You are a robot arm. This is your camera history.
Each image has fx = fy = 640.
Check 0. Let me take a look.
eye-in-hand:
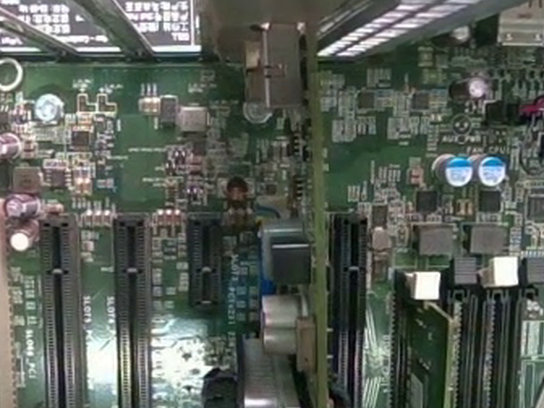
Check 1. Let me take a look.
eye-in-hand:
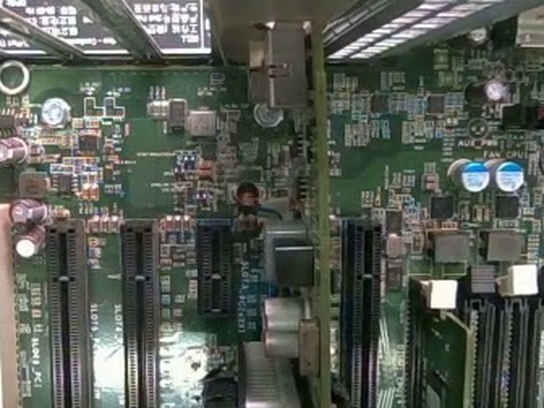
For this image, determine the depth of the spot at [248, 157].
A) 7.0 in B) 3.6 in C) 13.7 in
A) 7.0 in
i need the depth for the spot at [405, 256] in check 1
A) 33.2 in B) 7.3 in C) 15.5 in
B) 7.3 in
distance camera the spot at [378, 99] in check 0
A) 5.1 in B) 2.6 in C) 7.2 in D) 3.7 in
C) 7.2 in
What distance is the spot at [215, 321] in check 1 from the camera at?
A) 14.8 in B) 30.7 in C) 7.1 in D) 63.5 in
C) 7.1 in
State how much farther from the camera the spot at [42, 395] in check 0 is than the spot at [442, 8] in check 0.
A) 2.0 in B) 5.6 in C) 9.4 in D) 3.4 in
D) 3.4 in
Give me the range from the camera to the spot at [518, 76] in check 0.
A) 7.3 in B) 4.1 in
A) 7.3 in
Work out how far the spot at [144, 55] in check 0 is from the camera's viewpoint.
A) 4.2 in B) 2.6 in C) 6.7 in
C) 6.7 in
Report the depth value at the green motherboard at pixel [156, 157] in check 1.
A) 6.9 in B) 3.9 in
A) 6.9 in
